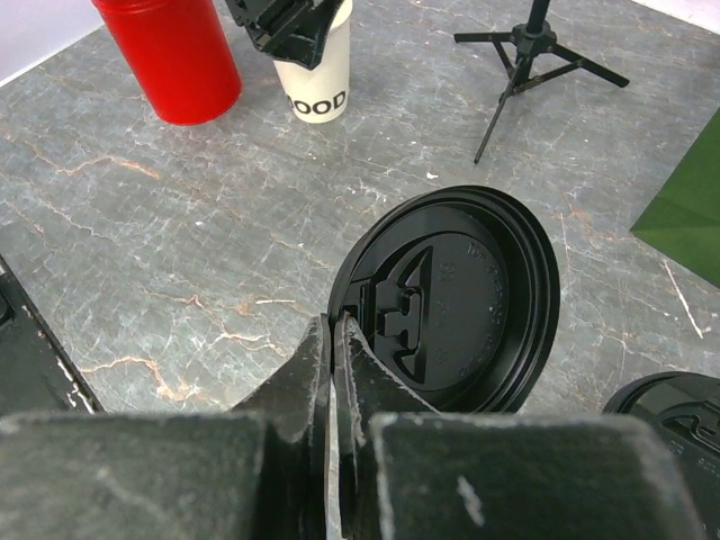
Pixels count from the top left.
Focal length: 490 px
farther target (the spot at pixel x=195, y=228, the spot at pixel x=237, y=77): The spot at pixel x=237, y=77.
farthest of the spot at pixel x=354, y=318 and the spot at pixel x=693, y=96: The spot at pixel x=693, y=96.
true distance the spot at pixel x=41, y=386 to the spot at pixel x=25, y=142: 0.307 metres.
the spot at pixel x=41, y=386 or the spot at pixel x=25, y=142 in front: The spot at pixel x=41, y=386.
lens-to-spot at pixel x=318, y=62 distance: 0.401 metres.
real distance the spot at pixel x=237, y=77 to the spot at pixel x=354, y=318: 0.477 metres.
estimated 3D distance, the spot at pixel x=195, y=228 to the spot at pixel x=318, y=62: 0.191 metres.
